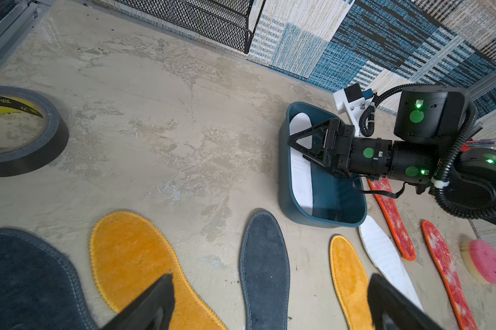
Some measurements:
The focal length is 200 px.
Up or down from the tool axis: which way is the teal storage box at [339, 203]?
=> down
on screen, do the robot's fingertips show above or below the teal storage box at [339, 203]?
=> below
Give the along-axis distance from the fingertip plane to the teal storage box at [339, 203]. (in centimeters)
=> 28.0 cm
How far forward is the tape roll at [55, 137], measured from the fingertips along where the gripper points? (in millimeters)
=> 178 mm
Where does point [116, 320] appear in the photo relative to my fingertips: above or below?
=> below
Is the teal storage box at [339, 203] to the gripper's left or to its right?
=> right
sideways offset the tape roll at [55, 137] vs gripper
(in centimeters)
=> 27.5 cm left
